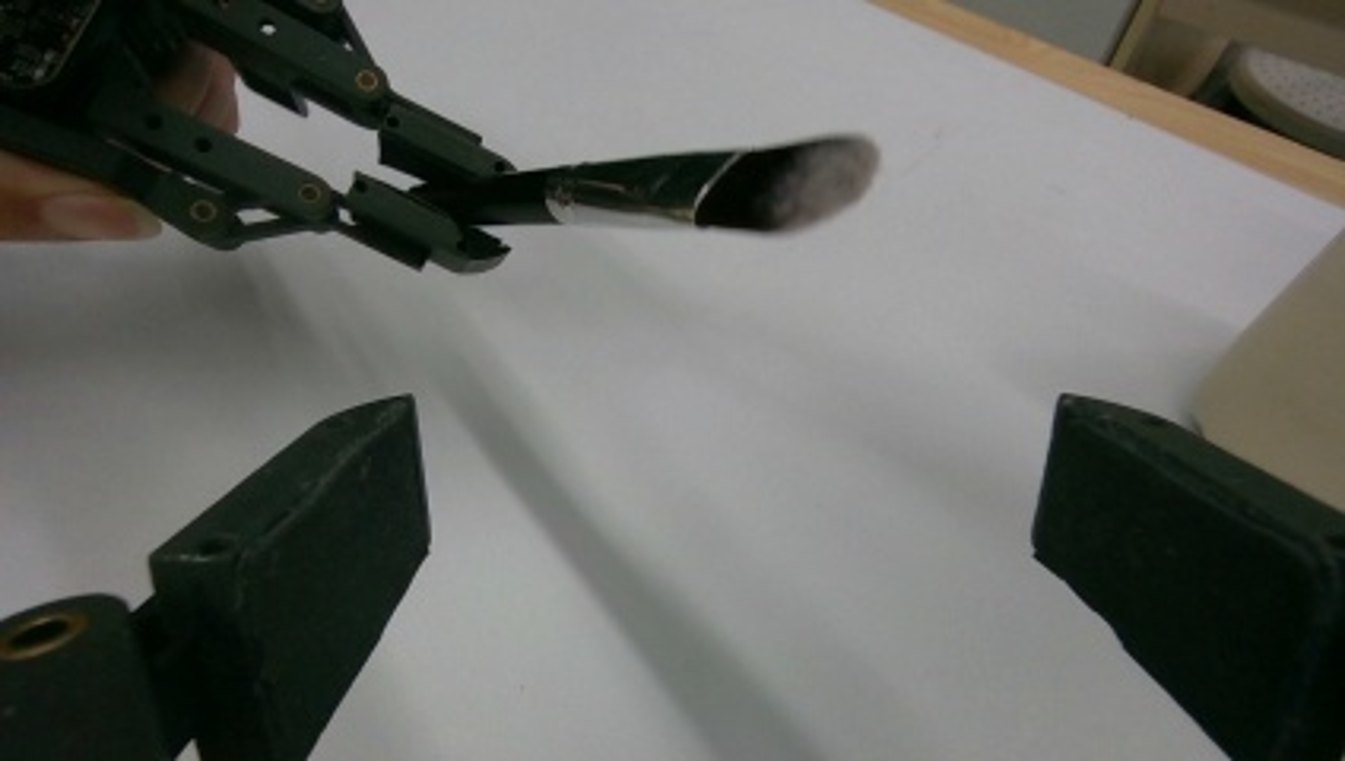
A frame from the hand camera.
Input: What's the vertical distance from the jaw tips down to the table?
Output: 0.085m
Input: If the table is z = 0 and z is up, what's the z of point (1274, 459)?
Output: 0.019m
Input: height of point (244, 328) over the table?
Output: 0.000m
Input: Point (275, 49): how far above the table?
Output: 0.100m
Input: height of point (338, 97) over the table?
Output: 0.089m
